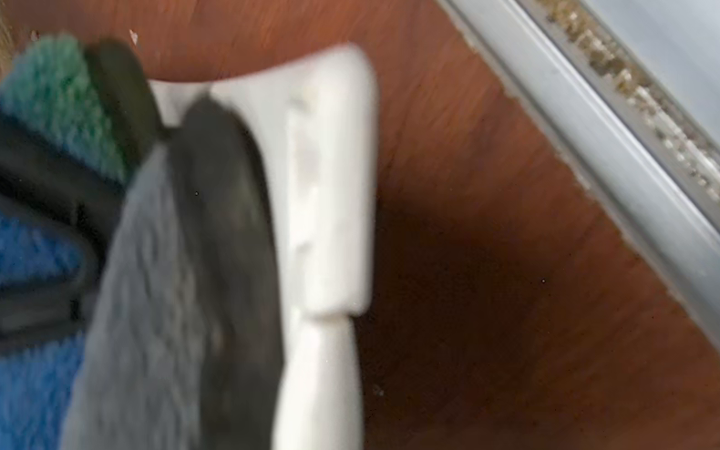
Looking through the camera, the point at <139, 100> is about 3.8 in away.
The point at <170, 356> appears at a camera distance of 2.9 in.
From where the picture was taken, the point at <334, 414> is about 2.6 in away.
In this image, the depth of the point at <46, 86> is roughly 3.7 in.
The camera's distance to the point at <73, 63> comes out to 3.6 in.
